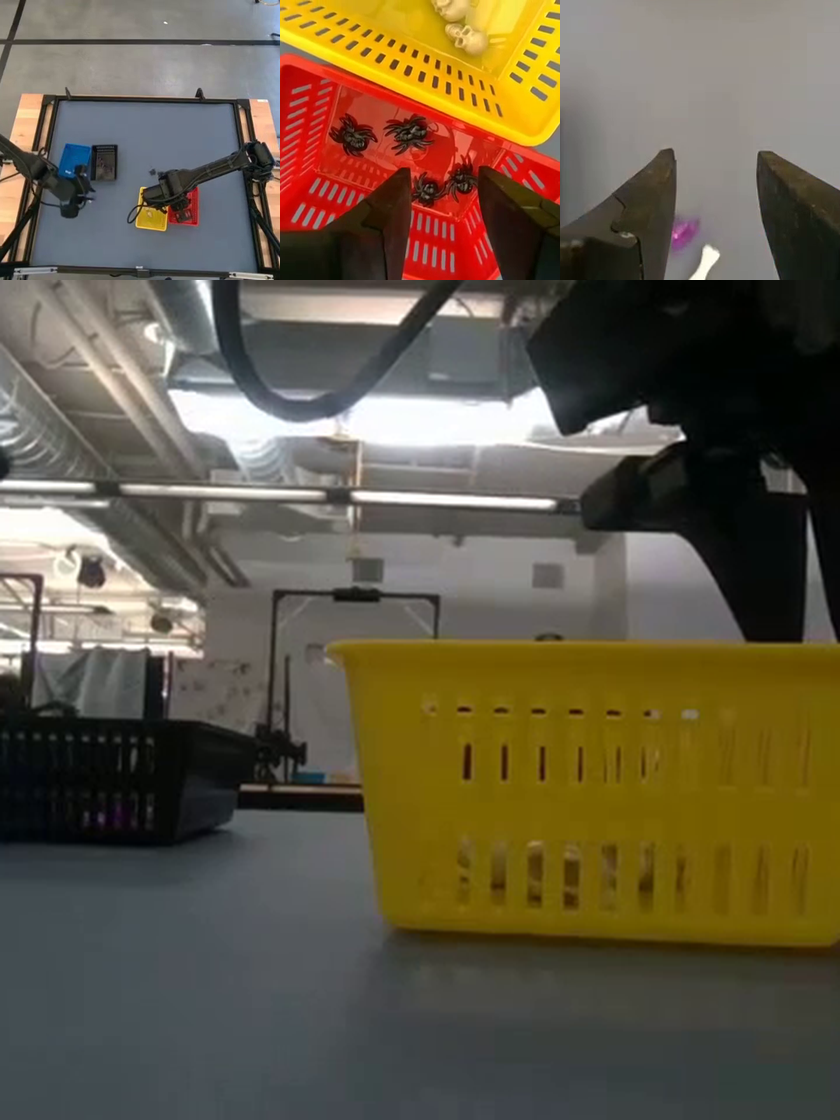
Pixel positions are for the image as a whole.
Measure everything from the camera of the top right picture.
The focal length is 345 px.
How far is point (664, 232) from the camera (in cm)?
8.3
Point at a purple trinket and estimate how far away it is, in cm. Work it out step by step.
Position in the image: (684, 231)
Opposite edges: (685, 220), (685, 246)
Apparent size = 246 - 220 = 26 px
Real size: about 1.4 cm
Depth = focal length * real size / apparent size = 345 * 1.4 / 26 = 18.6 cm
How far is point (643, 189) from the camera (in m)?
0.08
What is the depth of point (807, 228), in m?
0.07
